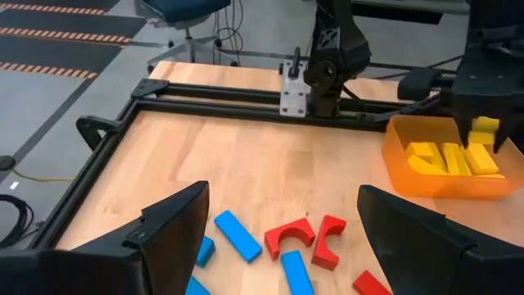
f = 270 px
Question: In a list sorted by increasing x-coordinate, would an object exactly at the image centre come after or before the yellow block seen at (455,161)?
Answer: before

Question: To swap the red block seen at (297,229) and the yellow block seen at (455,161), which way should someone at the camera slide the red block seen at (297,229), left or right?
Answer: right

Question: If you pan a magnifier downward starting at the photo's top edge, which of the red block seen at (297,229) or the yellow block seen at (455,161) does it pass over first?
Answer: the yellow block

